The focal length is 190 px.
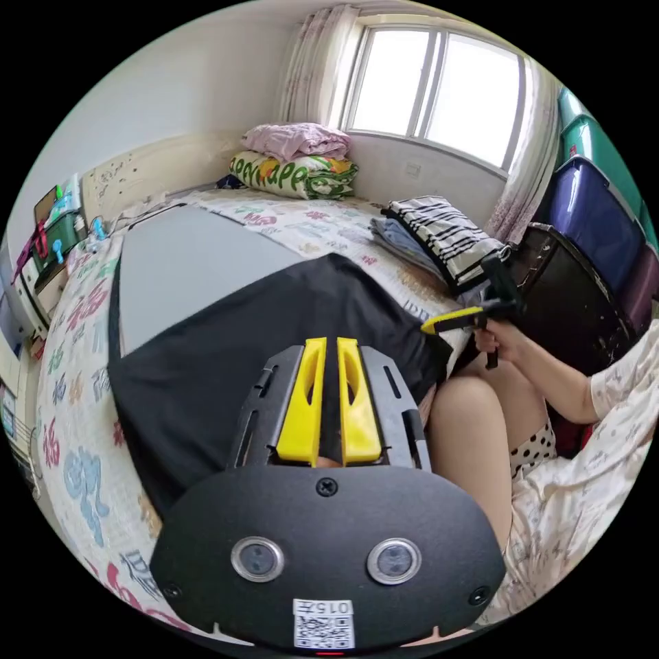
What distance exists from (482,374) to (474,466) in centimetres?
22.1

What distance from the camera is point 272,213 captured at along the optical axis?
912 millimetres

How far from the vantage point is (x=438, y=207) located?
26.09 inches

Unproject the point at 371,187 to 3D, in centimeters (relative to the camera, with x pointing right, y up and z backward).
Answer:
(34.9, 140.0, -145.0)

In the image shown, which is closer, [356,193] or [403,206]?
[403,206]

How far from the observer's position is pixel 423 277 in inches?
25.95

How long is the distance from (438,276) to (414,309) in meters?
0.208

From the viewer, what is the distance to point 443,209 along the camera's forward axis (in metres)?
0.657

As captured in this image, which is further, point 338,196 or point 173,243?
point 338,196

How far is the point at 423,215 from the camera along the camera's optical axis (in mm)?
642

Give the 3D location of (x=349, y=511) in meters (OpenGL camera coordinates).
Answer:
(0.004, -0.048, -0.040)

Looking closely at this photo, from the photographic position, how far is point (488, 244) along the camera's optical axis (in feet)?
1.775

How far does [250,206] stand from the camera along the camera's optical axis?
1.013 meters

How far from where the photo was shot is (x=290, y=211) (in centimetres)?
98.0

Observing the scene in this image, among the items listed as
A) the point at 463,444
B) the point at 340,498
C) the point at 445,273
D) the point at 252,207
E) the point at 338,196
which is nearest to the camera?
the point at 340,498

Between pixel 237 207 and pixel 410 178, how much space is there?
1.357 m

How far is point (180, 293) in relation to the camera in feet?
1.353

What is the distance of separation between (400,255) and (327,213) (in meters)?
0.597

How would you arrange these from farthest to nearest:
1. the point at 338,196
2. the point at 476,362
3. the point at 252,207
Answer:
the point at 338,196, the point at 252,207, the point at 476,362

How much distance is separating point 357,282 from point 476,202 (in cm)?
141.8

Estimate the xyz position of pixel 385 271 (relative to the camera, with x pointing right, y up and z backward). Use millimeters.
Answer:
(183, 235, -641)

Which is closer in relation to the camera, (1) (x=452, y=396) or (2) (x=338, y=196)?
(1) (x=452, y=396)

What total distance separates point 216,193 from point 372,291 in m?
1.877
